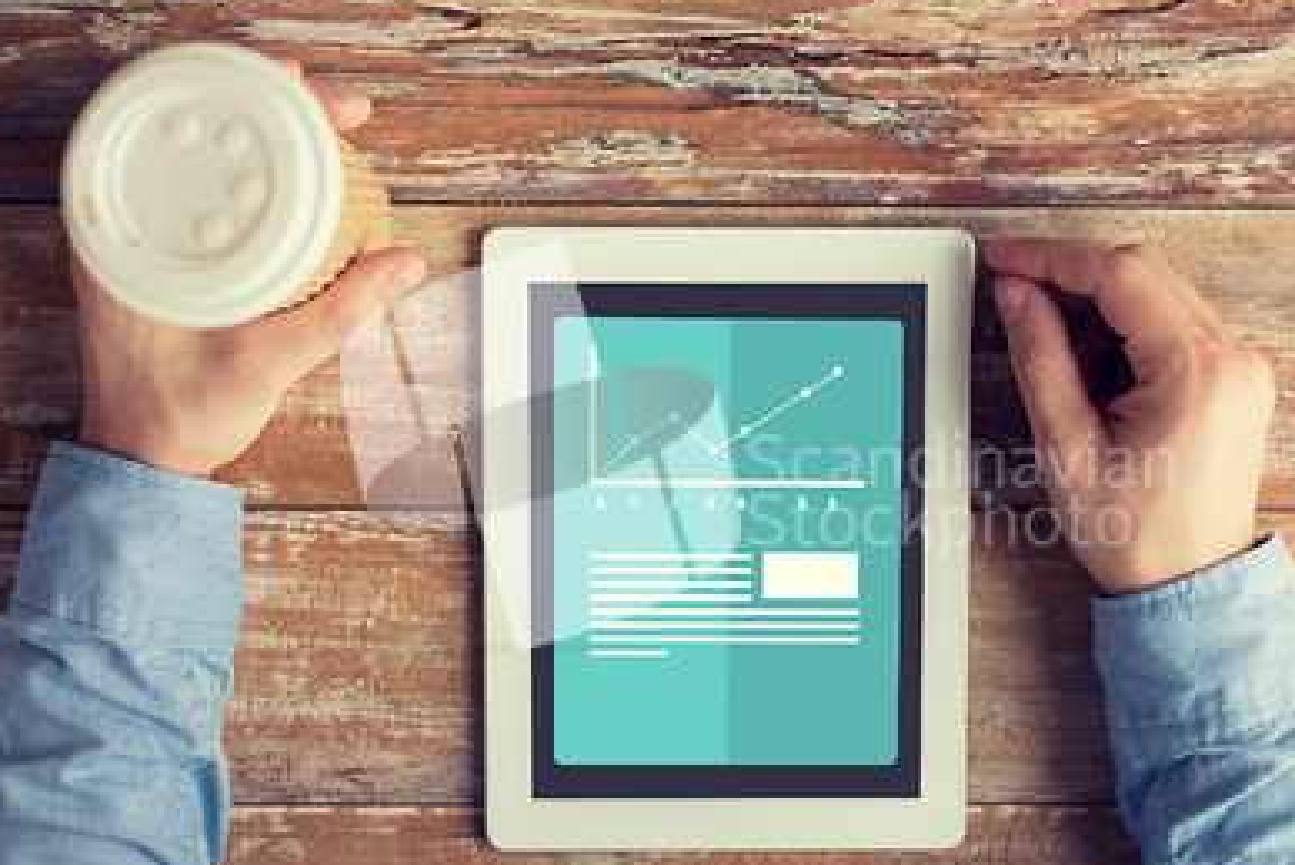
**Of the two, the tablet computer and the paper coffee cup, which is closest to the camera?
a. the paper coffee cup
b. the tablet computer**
a.

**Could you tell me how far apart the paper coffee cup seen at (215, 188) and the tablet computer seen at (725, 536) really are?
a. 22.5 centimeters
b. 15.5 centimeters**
a.

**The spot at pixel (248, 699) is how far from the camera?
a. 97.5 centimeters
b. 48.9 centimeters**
b.

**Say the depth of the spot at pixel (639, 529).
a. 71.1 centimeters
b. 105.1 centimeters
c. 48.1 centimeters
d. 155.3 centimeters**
c.

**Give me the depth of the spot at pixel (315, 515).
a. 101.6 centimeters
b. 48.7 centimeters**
b.

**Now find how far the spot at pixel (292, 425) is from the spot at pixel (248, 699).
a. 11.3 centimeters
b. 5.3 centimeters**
a.

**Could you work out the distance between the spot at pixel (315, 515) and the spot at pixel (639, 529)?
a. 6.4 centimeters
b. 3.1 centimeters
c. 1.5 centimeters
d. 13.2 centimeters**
d.

